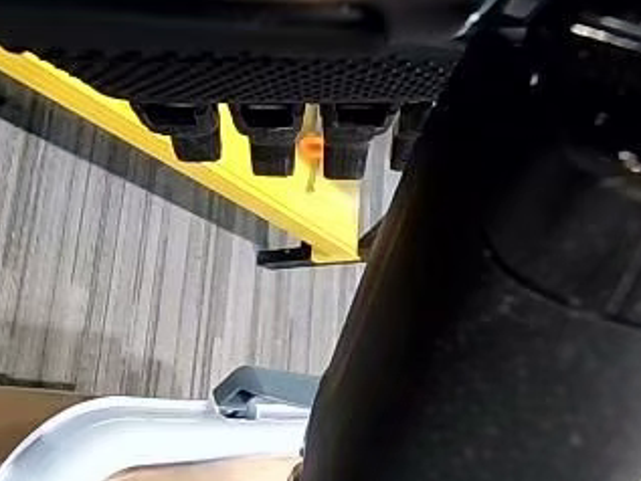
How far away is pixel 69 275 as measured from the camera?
2.478ft

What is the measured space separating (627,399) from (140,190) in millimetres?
855

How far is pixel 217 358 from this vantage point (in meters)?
0.99

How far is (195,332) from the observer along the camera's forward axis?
0.95m

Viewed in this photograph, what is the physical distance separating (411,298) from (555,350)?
0.02 meters

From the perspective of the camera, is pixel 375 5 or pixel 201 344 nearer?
pixel 375 5

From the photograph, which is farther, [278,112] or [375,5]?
[278,112]

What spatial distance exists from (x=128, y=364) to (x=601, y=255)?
2.760ft

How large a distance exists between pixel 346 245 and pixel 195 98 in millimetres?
874

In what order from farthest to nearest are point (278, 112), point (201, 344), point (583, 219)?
point (201, 344) > point (278, 112) > point (583, 219)

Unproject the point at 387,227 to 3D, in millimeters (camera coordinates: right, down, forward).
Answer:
(8, -1, 78)

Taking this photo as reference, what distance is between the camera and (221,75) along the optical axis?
8.6 cm

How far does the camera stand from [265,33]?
0.200 ft

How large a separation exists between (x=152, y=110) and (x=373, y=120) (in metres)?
0.04

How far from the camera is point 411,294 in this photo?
0.226 feet

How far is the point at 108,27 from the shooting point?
0.06 m

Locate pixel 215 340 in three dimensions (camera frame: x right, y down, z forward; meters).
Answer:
(-0.172, 0.163, 0.985)

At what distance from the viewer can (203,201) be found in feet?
3.21

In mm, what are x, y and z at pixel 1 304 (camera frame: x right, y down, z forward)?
(-355, 71, 677)

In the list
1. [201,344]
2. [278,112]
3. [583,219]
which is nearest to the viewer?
[583,219]

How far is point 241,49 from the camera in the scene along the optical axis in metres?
0.07

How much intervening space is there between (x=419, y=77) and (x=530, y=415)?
4.6 cm
